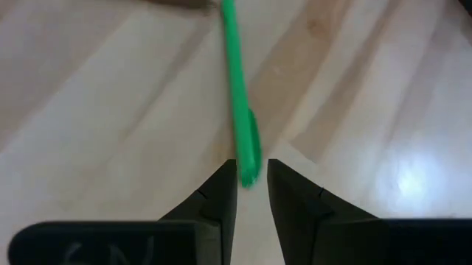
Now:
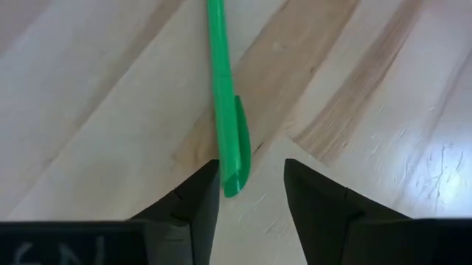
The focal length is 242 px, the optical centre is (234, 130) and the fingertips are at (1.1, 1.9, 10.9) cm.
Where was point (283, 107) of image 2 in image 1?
[283, 118]
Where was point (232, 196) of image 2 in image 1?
[248, 186]
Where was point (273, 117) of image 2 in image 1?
[276, 126]
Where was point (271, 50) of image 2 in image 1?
[274, 74]
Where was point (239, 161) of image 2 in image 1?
[252, 159]
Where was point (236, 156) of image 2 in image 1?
[250, 155]
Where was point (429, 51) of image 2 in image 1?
[386, 76]
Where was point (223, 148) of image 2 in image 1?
[240, 149]
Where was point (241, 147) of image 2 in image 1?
[254, 149]
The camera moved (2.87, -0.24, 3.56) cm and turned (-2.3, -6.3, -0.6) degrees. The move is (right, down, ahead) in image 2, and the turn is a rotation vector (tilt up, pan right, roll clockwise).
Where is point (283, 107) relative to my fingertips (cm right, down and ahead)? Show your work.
In image 1: (283, 118)
Lens distortion: small
Without the rotation = (283, 118) rotated by (2.3, 6.3, 0.6) degrees = (312, 108)
Parallax in x = 312 − 283 = 29 px
Pixels from centre = 312 − 234 = 78 px
Depth = (focal length × move right − pixels from centre × move ahead) / parallax = (242 × 2.87 − 78 × 3.56) / 29 = (694.54 − 277.68) / 29 = 416.86 / 29 = 14.4 cm
Right of the camera = (x − centre x) × depth / focal length = (283 − 234) × 14.4 / 242 = 2.9 cm
Down from the camera = (y − centre y) × depth / focal length = (107 − 130) × 14.4 / 242 = -1.4 cm
From the fingertips = (right, down, depth) − fingertips = (2.9, -1.4, 14.4) − (1.1, 1.9, 10.9) = (1.8, -3.3, 3.5) cm
If I closed now, would that point be between the fingertips? no
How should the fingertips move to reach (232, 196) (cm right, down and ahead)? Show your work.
In image 1: (248, 186)
Lens distortion: small
Without the rotation = (248, 186) rotated by (2.3, 6.3, 0.6) degrees = (274, 177)
Parallax in x = 274 − 232 = 42 px
Pixels from centre = 274 − 234 = 40 px
Depth = (focal length × move right − pixels from centre × move ahead) / parallax = (242 × 2.87 − 40 × 3.56) / 42 = (694.54 − 142.4) / 42 = 552.14 / 42 = 13.1 cm
Right of the camera = (x − centre x) × depth / focal length = (232 − 234) × 13.1 / 242 = -0.1 cm
Down from the camera = (y − centre y) × depth / focal length = (196 − 130) × 13.1 / 242 = 3.6 cm
From the fingertips = (right, down, depth) − fingertips = (-0.1, 3.6, 13.1) − (1.1, 1.9, 10.9) = (-1.2, 1.7, 2.2) cm
If I closed now, would that point be between the fingertips? no
